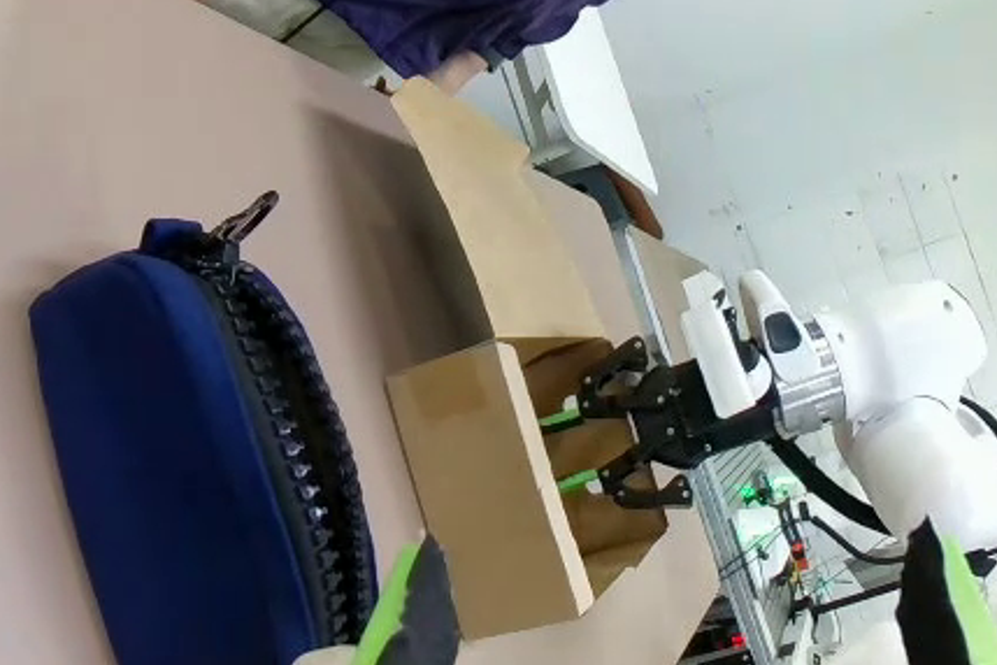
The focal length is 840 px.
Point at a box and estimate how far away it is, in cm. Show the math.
Position in the image: (535, 552)
Edge pixels: (410, 85), (575, 616)
Size in the image = sqrt((575 - 410)^2 + (616 - 85)^2) = 556 px
Physical size: about 36.6 cm
Depth = focal length * physical size / size in the image = 840 * 36.6 / 556 = 55.3 cm
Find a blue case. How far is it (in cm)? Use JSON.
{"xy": [198, 435], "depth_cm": 27.4}
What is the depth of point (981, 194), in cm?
337.6
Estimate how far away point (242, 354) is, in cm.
28.8
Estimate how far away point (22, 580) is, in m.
0.244
